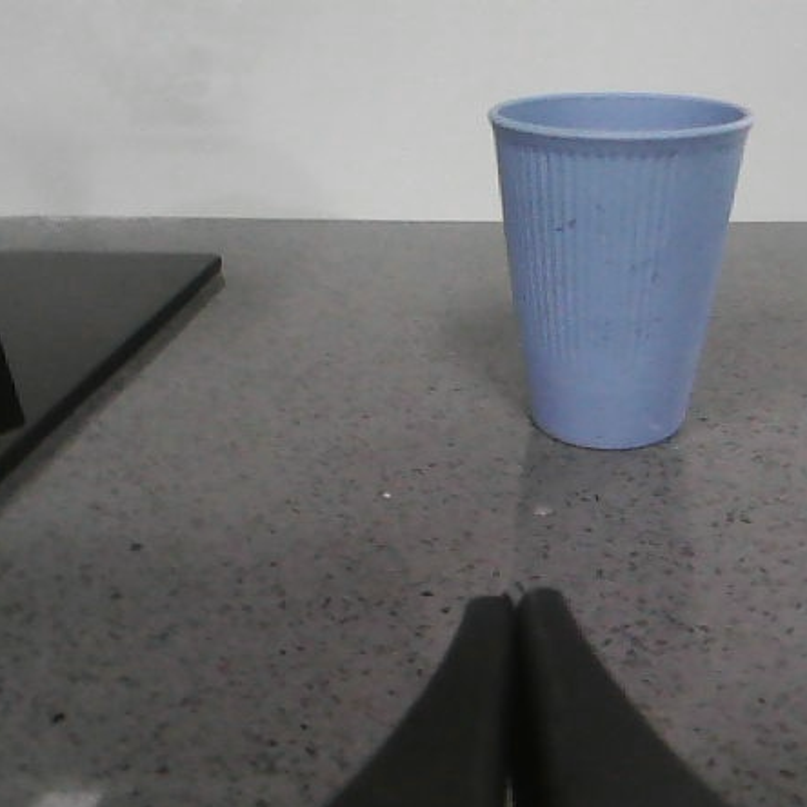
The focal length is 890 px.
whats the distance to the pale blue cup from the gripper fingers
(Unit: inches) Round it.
About 7 in.
